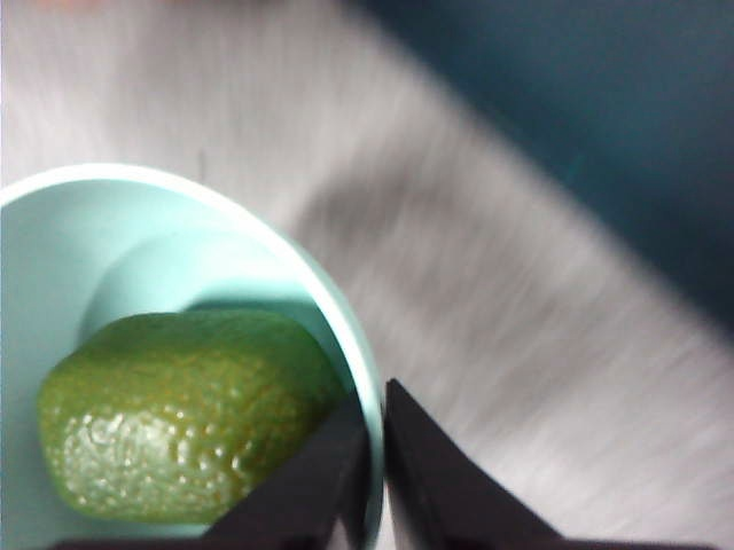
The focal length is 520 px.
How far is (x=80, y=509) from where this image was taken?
0.12m

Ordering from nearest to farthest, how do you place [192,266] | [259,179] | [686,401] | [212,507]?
1. [212,507]
2. [192,266]
3. [686,401]
4. [259,179]

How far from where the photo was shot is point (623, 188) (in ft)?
0.59

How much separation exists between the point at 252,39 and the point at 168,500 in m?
0.18

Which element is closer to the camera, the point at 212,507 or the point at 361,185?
the point at 212,507

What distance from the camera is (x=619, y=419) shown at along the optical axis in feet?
0.61

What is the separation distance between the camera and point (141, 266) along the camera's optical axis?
6.23 inches

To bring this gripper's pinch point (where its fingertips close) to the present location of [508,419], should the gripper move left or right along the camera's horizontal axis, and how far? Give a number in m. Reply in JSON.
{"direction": "right", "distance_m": 0.049}

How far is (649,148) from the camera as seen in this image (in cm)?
17.9

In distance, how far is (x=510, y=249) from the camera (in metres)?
0.19

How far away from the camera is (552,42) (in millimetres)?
186

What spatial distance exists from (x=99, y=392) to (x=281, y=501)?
6.4cm

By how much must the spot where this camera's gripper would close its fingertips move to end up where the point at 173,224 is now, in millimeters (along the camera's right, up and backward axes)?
(-60, 44, -29)

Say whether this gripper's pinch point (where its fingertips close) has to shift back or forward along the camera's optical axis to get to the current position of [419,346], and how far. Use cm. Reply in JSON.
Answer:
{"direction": "forward", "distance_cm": 7.8}

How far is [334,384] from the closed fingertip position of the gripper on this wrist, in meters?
0.02

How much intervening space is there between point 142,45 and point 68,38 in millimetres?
40

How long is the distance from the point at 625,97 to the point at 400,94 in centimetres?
8.0

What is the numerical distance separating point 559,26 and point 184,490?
18.7cm

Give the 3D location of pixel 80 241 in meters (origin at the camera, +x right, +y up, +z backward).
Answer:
(-0.082, 0.009, -0.144)

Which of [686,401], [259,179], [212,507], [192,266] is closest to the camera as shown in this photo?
[212,507]

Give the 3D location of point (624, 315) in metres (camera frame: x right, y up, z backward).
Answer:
(0.088, -0.015, -0.184)

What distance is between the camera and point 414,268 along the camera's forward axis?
0.662 ft

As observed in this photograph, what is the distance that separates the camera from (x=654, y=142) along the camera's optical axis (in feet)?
0.59

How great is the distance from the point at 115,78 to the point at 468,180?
0.537 ft

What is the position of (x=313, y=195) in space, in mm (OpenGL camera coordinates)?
(-26, 32, -211)

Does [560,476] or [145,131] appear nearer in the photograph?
[560,476]

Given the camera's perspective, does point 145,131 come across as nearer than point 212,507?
No
